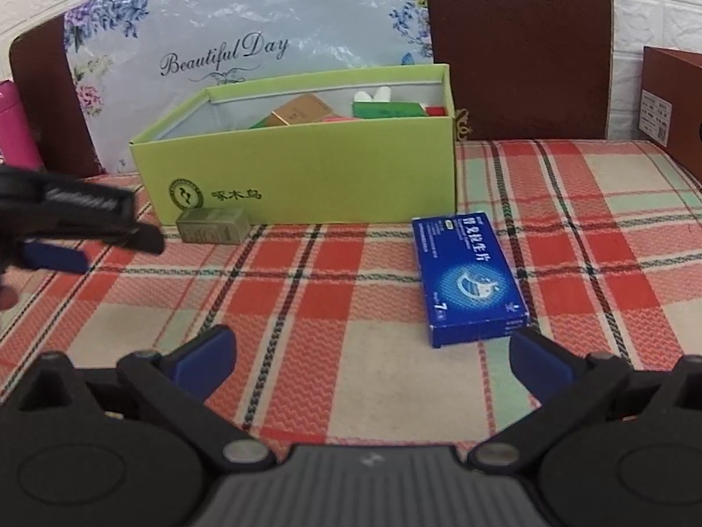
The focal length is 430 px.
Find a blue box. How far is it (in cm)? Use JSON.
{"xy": [473, 299], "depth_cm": 23.5}
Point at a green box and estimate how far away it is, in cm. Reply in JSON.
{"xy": [368, 169], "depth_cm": 31.2}
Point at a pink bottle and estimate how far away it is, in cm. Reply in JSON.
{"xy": [10, 132], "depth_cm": 45.9}
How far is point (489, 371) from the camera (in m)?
0.21
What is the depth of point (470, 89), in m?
0.45
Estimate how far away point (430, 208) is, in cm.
32.5
